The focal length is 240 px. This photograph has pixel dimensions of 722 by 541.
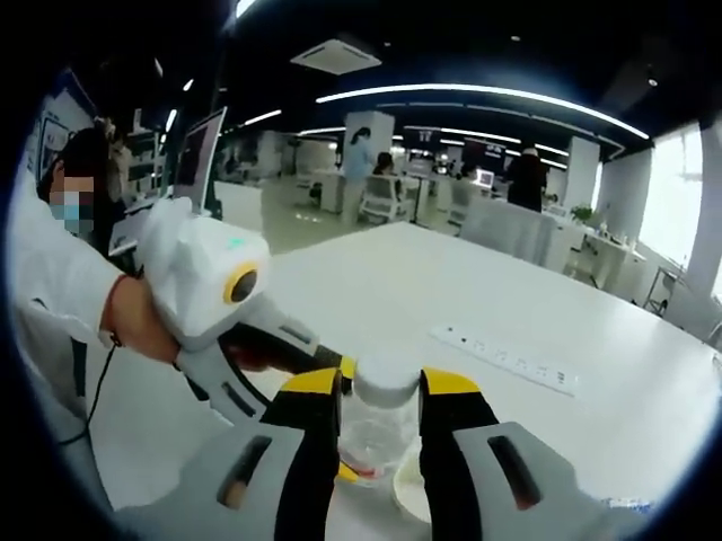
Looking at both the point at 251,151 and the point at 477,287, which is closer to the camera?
the point at 477,287

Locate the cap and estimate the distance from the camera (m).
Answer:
[385,378], 0.099 m

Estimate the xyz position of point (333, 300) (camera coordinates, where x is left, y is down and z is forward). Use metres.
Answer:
(0.079, 0.074, 0.459)

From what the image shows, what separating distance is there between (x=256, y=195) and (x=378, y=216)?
152.6 cm

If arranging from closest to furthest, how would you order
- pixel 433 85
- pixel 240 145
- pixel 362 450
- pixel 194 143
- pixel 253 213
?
pixel 362 450, pixel 194 143, pixel 253 213, pixel 433 85, pixel 240 145

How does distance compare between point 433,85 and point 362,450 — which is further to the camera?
point 433,85

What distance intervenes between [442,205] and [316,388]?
17.559ft

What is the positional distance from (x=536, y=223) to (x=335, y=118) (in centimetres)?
517.8

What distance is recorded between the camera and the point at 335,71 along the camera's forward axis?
8.995ft

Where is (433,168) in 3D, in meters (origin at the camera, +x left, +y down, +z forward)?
(-0.908, -1.430, 3.363)

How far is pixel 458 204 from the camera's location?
8.922 feet

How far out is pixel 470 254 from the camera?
77.6 centimetres

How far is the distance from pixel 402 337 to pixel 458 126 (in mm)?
5478

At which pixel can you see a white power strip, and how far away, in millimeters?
(508, 361), 324 millimeters

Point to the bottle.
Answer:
[370,437]

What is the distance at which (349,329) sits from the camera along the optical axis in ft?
1.261

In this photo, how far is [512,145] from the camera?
4162 millimetres

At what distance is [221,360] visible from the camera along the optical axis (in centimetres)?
11.4

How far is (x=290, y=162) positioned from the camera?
4.914 meters

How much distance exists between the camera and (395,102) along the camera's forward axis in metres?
4.635
